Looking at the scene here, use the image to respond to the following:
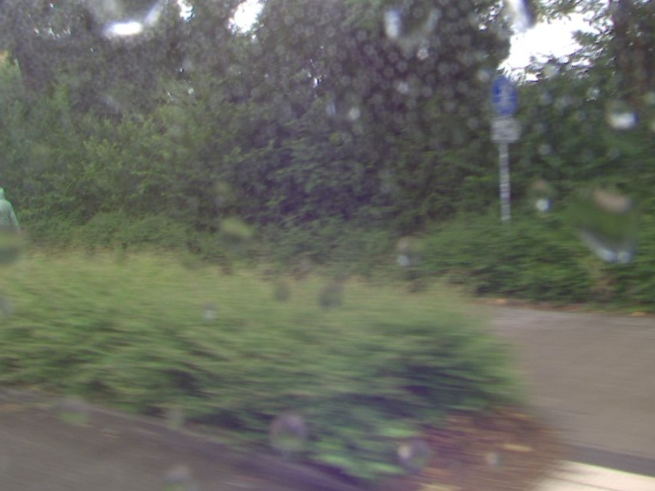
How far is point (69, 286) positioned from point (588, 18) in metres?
16.0

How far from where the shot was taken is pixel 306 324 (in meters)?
5.50

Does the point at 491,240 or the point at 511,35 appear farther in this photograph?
the point at 511,35

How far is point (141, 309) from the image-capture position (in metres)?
6.19

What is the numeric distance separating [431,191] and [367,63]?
3547 millimetres

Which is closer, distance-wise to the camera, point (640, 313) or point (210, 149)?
point (640, 313)

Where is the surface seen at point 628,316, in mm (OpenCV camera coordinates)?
(3543, 795, 9697)

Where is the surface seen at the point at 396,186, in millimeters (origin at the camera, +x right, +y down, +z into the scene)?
(1222, -1028, 14377)

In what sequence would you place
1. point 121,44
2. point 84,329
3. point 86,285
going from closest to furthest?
point 84,329 < point 86,285 < point 121,44

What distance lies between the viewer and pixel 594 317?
32.0ft

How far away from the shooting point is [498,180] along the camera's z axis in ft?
39.5

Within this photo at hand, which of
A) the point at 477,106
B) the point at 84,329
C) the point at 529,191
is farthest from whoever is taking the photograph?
the point at 477,106

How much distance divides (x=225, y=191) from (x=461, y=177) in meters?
4.48

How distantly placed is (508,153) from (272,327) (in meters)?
7.61

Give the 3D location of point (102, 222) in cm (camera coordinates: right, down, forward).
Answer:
(-462, -47, 1653)

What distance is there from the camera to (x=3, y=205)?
55.9ft

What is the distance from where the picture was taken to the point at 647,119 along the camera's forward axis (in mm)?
11996

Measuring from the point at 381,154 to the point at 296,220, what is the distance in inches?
93.3

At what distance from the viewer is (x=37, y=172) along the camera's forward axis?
19.0 metres

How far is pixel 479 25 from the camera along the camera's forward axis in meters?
16.2

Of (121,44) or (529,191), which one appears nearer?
(529,191)

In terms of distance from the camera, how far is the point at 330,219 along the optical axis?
13.9 metres

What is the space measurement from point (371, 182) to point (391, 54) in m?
2.78
